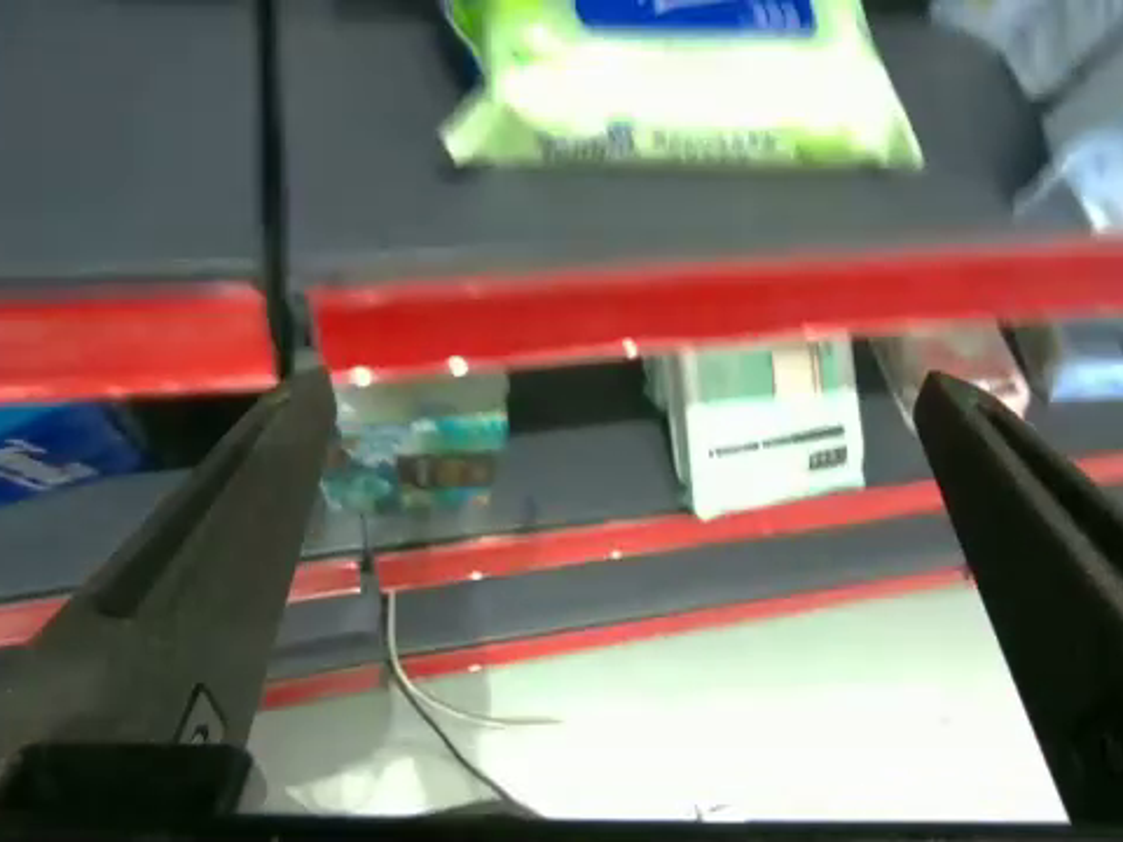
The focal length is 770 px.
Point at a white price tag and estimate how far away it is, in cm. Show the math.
Position in the image: (766, 422)
Opposite edges: (669, 439), (859, 407)
Apparent span = sqrt((859 - 669)**2 + (439 - 407)**2) = 193 px
True span ~ 18.8 cm
Distance = focal length * true span / apparent span = 770 * 18.8 / 193 = 75.0 cm
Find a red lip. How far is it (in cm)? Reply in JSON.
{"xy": [754, 305], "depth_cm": 33.0}
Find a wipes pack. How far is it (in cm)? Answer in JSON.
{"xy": [672, 83], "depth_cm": 29.1}
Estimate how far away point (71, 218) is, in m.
0.267
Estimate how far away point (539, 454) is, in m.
0.752
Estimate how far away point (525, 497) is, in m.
0.729
